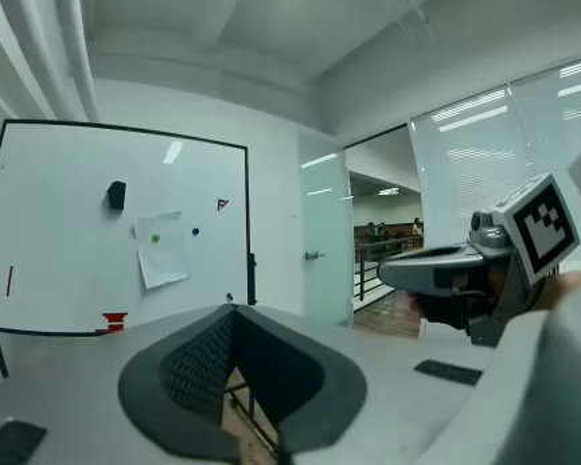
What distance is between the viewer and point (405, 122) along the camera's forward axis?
2.164 meters

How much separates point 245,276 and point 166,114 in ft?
4.978

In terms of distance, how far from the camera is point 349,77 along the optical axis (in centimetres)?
249.6

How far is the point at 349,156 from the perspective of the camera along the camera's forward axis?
2.966 meters

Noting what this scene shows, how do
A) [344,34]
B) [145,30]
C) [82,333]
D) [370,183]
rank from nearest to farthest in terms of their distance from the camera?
1. [82,333]
2. [145,30]
3. [344,34]
4. [370,183]

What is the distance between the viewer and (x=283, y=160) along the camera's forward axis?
2118 mm

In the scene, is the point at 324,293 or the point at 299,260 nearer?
the point at 299,260

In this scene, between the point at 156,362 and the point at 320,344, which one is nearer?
the point at 156,362

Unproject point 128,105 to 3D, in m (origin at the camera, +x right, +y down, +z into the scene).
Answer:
(-1.286, -1.051, 1.115)

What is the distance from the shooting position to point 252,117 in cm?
190.4

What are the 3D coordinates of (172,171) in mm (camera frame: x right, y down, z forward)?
(-512, -269, 764)

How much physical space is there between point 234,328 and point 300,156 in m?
2.392

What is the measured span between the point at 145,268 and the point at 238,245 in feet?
1.494

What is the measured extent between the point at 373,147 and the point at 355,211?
935 millimetres

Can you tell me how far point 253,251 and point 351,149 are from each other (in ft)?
7.144

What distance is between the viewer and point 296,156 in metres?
2.256

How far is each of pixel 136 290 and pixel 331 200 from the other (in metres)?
2.340

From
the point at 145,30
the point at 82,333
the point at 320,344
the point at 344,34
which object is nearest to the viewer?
the point at 320,344

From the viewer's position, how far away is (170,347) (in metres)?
0.060

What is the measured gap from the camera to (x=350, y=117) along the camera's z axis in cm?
269.9

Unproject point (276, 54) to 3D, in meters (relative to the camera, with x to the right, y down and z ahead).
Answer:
(-0.052, -2.369, 2.146)

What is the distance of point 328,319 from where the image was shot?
255.0 centimetres

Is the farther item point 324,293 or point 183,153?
point 324,293
